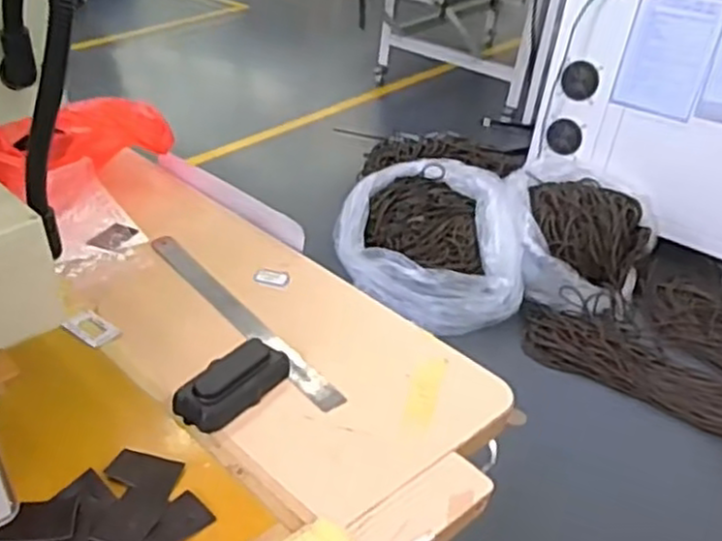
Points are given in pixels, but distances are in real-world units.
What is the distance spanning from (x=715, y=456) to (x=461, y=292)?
697mm

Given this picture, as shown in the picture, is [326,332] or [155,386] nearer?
[155,386]

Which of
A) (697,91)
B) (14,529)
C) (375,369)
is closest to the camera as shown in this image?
(14,529)

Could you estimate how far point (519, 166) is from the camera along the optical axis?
2398 millimetres

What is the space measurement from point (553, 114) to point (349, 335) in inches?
72.95

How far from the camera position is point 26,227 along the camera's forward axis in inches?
18.74

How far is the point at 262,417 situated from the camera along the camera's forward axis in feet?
1.938

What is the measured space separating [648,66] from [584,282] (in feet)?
2.052

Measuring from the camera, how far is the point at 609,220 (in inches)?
84.85

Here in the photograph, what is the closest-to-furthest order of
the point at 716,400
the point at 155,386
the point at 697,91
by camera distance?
the point at 155,386 < the point at 716,400 < the point at 697,91

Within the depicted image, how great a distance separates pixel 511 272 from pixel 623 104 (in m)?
0.638

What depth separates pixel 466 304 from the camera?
195.3cm

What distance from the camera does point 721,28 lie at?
2.054 metres

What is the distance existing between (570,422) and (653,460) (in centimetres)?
20.1

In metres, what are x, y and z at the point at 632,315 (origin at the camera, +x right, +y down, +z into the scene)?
(0.722, 0.134, 2.101)

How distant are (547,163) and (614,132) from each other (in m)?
0.206

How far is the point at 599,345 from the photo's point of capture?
1922mm

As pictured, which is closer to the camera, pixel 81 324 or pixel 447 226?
pixel 81 324

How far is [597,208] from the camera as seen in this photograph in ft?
7.077

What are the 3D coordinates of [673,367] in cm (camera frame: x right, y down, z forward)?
(77.0, 25.6, 194.6)

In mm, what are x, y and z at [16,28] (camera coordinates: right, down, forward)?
(-270, -188, 550)

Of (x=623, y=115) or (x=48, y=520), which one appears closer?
(x=48, y=520)

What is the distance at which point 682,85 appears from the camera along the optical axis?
2158mm
